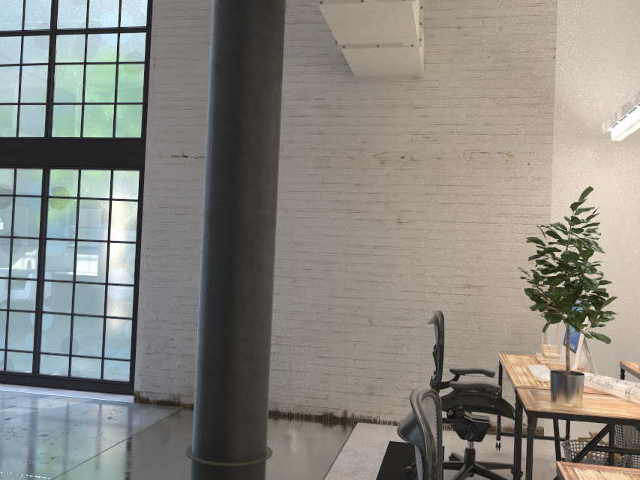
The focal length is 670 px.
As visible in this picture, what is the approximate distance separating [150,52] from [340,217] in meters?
2.40

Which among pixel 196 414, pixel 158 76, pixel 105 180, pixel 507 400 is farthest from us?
pixel 105 180

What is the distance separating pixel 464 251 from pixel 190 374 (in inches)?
106

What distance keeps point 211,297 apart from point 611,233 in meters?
3.24

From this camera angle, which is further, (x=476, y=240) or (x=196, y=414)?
(x=476, y=240)

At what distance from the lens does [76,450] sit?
463cm

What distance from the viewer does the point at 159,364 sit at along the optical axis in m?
6.12

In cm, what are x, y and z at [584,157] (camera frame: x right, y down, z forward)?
(216, -67, 545)

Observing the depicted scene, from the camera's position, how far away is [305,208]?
5.89 meters

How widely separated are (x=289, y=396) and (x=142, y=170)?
2601 mm

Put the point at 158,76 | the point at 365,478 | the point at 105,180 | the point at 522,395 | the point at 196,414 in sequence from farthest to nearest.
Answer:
the point at 105,180
the point at 158,76
the point at 196,414
the point at 365,478
the point at 522,395

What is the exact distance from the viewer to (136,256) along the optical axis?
6469 millimetres

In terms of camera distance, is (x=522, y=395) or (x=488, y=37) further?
(x=488, y=37)

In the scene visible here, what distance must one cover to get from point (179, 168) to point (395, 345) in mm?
2533

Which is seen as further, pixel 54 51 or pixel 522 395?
pixel 54 51

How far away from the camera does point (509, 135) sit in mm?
5569

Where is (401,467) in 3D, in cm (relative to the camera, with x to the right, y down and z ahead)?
(56, 155, 455)

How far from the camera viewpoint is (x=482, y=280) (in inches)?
220

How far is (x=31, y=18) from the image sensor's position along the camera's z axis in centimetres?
685

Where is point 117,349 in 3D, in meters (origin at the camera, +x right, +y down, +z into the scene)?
(-2.00, 1.08, 6.55)

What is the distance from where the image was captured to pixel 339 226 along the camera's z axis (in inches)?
229

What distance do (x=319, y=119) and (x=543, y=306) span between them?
3228 mm

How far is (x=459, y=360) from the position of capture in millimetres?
5596
